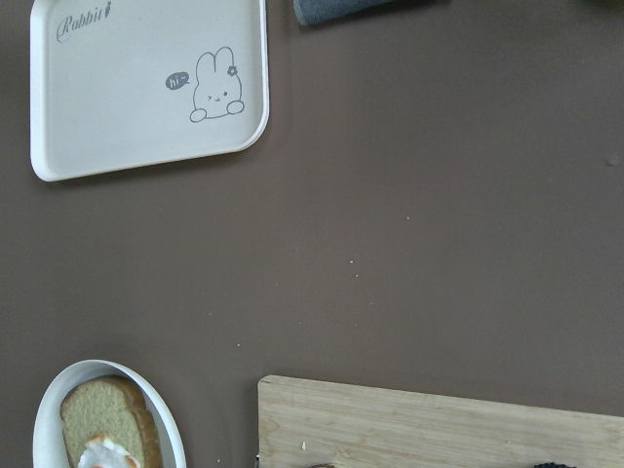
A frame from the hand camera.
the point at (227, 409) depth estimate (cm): 39
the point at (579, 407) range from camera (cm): 28
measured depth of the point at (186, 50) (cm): 42
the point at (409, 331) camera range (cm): 33
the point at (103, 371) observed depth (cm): 44
